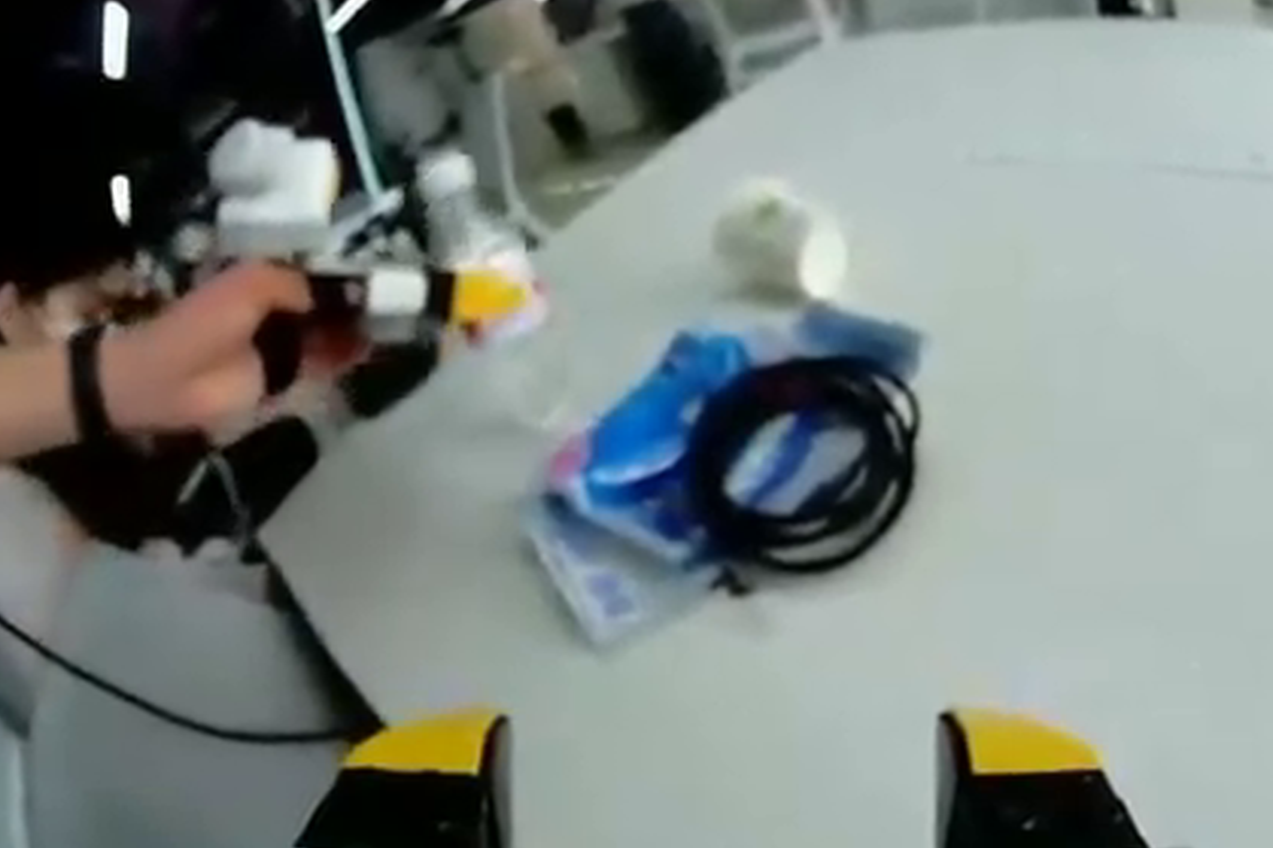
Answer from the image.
depth of the white paper cup at (782, 247): 37.5 centimetres
the white paper cup at (782, 247) width across: 8.4 centimetres
